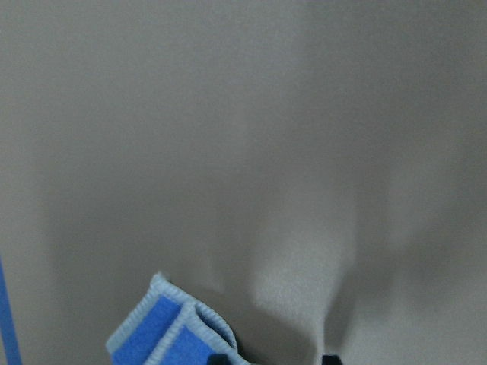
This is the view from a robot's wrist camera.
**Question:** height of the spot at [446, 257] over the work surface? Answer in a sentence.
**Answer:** The spot at [446, 257] is 0.0 centimetres above the work surface.

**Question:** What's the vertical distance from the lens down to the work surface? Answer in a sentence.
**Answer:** The lens's height over the work surface is 14.8 centimetres.

